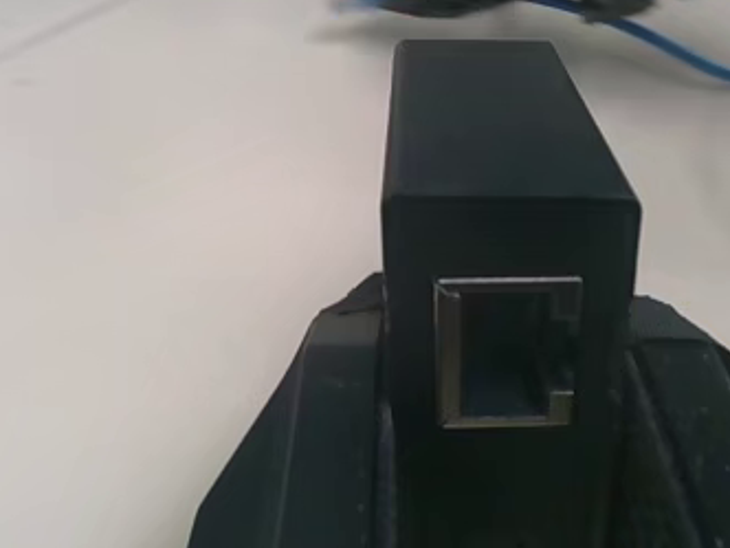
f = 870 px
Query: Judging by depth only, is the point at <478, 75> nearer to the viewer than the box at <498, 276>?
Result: No.
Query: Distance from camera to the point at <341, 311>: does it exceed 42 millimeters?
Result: Yes.
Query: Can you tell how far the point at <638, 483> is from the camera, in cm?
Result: Estimated at 7.1 centimeters.
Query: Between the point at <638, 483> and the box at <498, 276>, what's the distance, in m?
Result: 0.021 meters
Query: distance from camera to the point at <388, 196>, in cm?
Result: The depth is 7.0 centimeters.
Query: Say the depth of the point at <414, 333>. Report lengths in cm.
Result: Close to 7.2 centimeters.
